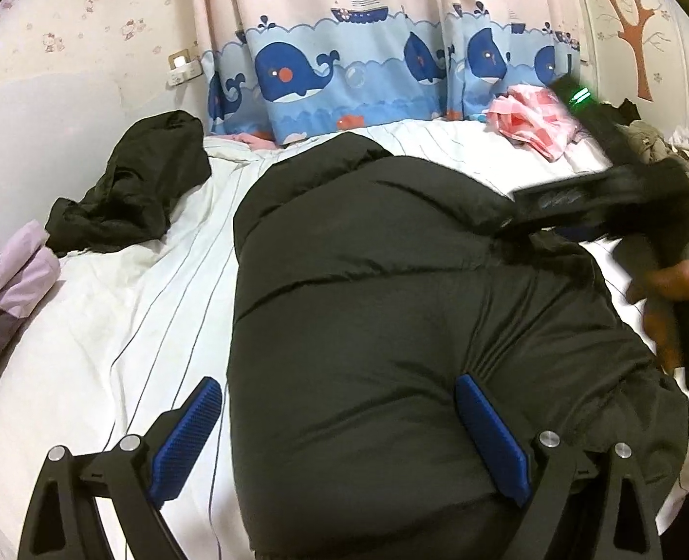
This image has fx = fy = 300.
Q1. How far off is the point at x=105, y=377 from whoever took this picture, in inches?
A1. 11 inches

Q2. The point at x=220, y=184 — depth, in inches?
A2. 30 inches

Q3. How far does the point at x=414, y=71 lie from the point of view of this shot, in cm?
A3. 91 centimetres

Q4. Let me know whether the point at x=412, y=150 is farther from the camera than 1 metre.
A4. Nope

